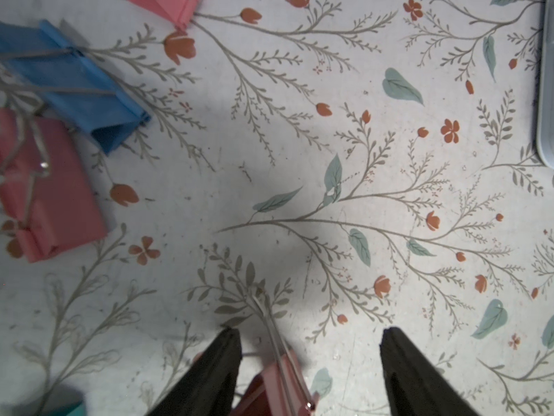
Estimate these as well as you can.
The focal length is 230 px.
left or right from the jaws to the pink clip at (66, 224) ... left
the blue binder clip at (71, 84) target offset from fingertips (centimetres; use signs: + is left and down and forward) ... [9.9, -8.7, 4.6]
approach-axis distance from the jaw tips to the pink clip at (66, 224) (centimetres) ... 1.7
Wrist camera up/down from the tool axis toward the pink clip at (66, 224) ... up
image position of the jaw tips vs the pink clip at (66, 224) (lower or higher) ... lower
